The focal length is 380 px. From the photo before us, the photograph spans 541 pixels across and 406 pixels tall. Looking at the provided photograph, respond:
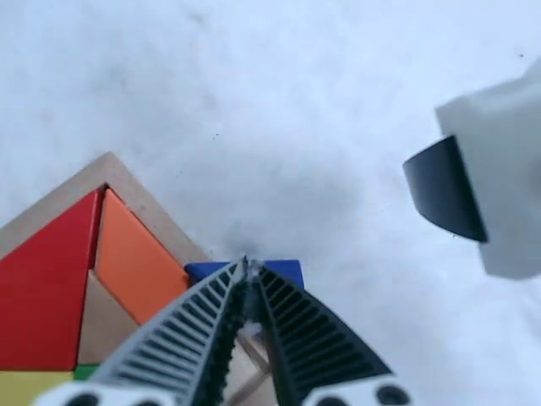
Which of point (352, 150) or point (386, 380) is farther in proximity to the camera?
point (352, 150)

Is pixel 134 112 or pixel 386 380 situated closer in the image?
pixel 386 380

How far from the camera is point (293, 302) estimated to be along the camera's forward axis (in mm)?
108

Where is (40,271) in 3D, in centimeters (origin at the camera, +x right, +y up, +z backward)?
(-7.7, -2.5, -13.5)

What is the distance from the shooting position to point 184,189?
153 millimetres

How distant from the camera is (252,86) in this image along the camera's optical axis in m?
0.162

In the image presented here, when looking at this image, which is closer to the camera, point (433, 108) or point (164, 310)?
point (164, 310)

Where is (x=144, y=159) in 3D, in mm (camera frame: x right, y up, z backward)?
(-46, 15, -152)

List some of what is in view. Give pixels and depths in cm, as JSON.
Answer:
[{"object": "square wooden tray", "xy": [128, 183], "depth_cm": 14.6}]

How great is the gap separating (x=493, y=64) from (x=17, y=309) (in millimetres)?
220

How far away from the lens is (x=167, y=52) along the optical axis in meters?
0.159

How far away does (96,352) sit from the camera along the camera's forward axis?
132 mm

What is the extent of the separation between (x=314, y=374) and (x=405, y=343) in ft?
0.291

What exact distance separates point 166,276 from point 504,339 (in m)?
0.144

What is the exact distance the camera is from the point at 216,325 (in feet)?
0.322

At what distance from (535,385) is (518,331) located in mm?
25

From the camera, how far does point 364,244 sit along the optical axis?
0.160 meters

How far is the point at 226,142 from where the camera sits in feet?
0.516
